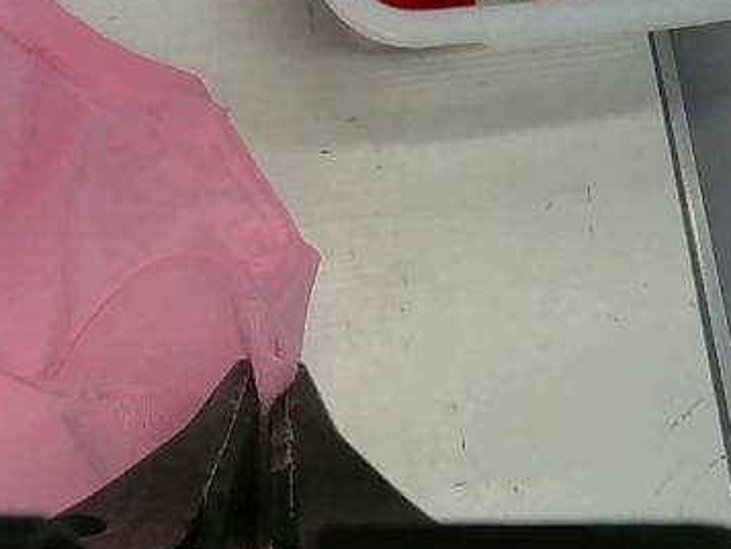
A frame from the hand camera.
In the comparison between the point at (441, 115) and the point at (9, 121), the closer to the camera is the point at (9, 121).
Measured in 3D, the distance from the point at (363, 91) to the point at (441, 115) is 42 mm.
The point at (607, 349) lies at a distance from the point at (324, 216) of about 162 mm.
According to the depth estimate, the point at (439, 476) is 390 mm from the camera.
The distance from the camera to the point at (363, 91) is 406 mm.
